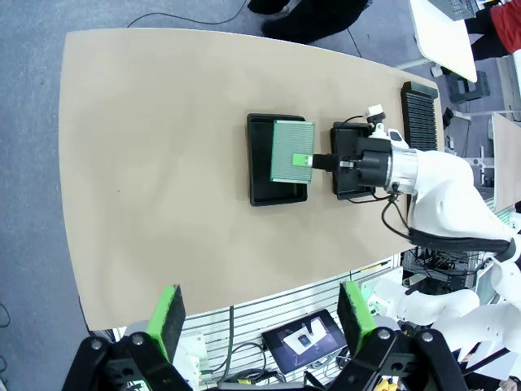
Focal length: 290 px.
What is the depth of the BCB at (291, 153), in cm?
55.7
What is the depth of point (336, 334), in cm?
84.6
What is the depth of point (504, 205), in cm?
142.8
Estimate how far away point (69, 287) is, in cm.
118.2
